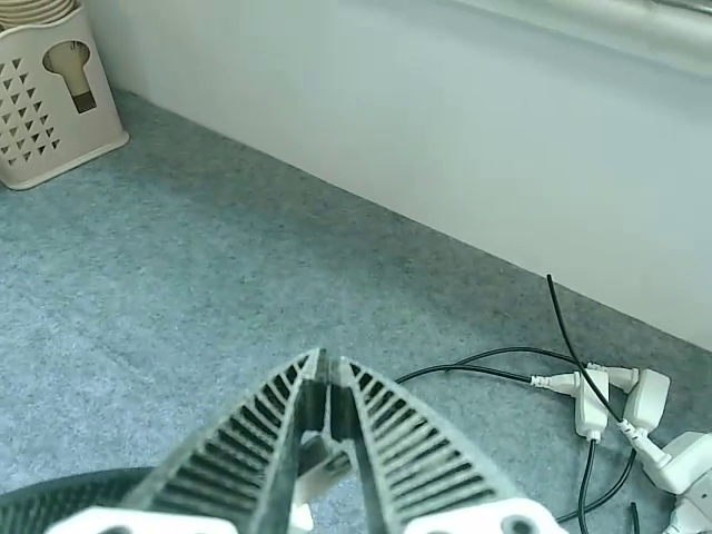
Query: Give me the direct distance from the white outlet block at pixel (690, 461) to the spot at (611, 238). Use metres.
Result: 0.198 m
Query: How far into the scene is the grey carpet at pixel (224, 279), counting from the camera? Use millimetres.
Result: 527 mm
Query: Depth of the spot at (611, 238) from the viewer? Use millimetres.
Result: 474 mm
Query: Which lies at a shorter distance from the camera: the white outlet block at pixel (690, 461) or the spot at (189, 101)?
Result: The white outlet block at pixel (690, 461)
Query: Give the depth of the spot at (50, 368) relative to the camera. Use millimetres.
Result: 455 mm
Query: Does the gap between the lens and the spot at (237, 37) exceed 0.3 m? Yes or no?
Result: Yes
